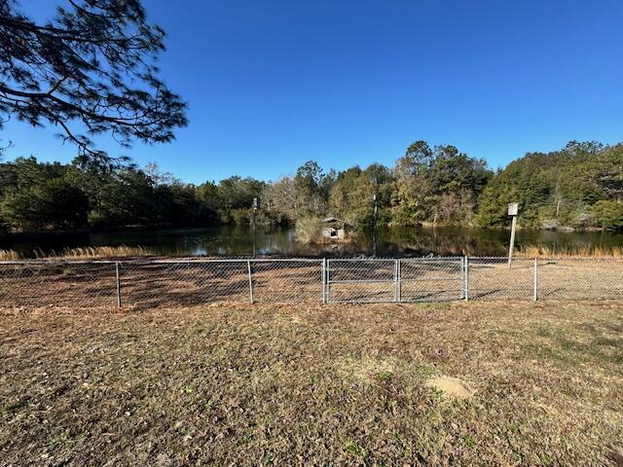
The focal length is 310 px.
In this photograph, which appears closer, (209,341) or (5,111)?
(209,341)

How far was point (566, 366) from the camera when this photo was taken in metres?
3.59

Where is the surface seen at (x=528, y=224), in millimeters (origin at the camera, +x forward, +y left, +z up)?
(40812, -28981, 1237)

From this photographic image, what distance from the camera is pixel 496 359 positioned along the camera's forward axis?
378 cm

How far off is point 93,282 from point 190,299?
3.34m

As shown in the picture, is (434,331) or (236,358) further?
(434,331)

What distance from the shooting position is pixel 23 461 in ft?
7.17

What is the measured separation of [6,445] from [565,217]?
1891 inches

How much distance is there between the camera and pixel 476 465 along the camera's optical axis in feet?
7.10

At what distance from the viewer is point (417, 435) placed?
2.47 metres

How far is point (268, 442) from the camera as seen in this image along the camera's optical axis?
7.84 ft

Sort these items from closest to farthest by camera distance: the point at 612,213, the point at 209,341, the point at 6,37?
the point at 209,341
the point at 6,37
the point at 612,213

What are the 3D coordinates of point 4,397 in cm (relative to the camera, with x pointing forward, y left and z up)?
(293, 295, -158)

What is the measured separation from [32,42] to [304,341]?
24.9 ft

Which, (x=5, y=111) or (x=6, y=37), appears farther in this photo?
(x=5, y=111)

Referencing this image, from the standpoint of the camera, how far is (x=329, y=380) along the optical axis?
10.8 ft

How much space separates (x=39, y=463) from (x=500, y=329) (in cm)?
555

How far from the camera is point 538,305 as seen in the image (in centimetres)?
608

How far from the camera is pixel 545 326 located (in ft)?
16.0

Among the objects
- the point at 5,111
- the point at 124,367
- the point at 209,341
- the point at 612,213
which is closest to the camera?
the point at 124,367

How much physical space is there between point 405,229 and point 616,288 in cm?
3697

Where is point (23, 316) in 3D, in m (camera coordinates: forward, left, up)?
(5.34, 5.04, -1.46)

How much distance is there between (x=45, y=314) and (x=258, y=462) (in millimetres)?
5496
